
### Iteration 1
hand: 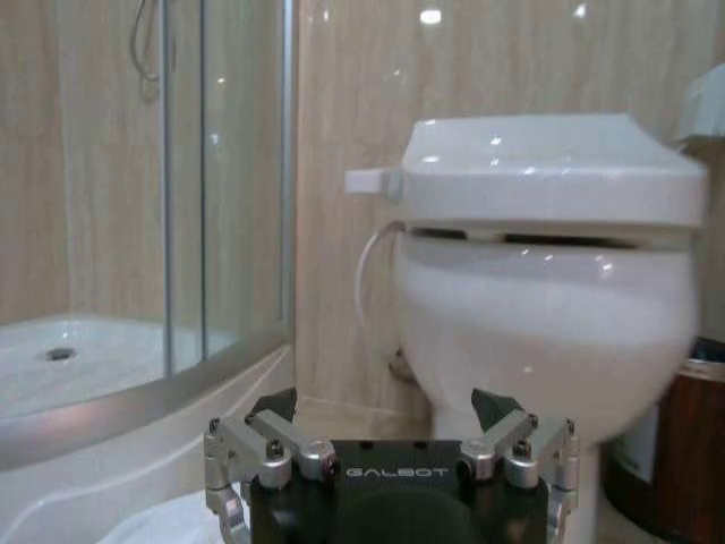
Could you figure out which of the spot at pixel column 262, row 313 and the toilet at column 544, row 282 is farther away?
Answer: The spot at pixel column 262, row 313.

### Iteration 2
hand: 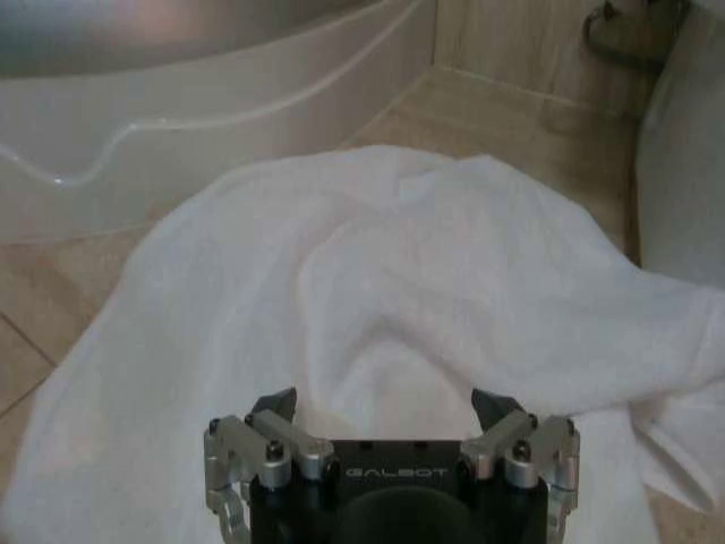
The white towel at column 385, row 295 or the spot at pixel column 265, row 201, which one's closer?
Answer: The white towel at column 385, row 295.
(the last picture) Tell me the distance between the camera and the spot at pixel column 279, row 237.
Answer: About 38.1 centimetres.
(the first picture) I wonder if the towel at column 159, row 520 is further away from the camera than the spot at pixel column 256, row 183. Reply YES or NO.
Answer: NO.
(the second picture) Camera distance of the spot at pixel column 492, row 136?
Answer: About 66.4 centimetres.
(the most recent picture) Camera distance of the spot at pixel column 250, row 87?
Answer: About 47.9 centimetres.
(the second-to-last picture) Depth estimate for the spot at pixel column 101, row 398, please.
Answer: About 60.4 centimetres.
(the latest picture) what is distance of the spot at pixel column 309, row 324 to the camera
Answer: About 31.1 centimetres.
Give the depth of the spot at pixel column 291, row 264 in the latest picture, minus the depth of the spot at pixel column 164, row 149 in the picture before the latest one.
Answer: -33.5 centimetres.
